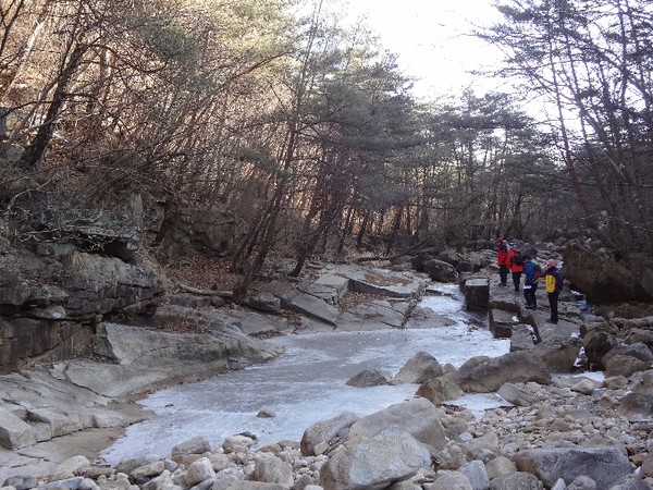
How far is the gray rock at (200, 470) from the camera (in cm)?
526.6
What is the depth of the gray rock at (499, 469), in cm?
494.1
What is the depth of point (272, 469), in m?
5.008
